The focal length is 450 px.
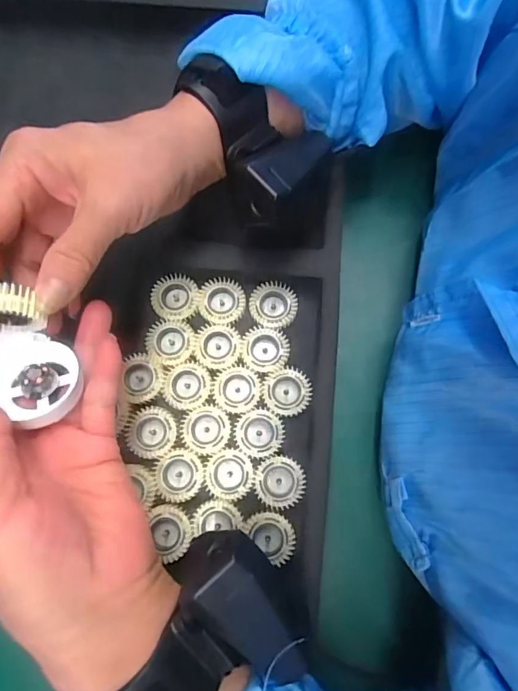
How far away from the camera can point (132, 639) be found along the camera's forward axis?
0.181m

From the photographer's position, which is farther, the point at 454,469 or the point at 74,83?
the point at 74,83

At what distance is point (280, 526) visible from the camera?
0.270 meters

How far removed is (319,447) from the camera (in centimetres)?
29.3

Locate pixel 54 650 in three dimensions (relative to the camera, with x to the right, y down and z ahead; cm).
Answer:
(-7.6, 11.3, 16.9)

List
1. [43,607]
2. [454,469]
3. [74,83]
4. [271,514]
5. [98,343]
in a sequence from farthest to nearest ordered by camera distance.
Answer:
[74,83] → [271,514] → [98,343] → [454,469] → [43,607]

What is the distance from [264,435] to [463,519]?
0.125 meters

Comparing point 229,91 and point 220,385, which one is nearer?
point 229,91

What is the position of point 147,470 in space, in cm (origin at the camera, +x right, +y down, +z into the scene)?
(-6.8, 7.7, 27.8)

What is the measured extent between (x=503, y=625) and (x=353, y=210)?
276 mm

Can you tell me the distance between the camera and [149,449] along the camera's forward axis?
282 mm

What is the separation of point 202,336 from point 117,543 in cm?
14.3

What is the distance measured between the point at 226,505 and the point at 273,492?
0.030m

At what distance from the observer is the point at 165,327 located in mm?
303

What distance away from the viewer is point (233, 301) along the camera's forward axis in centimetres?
30.8

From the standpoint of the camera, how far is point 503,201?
0.241 meters

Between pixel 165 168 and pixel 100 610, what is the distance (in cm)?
19.5

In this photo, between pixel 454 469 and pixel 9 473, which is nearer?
pixel 9 473

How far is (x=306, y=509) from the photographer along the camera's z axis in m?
0.275

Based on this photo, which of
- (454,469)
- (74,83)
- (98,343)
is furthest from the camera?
(74,83)

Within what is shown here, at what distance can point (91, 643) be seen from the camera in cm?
17.3

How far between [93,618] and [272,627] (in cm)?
7.3

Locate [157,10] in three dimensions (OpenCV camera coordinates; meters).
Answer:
(-0.079, -0.261, 0.357)
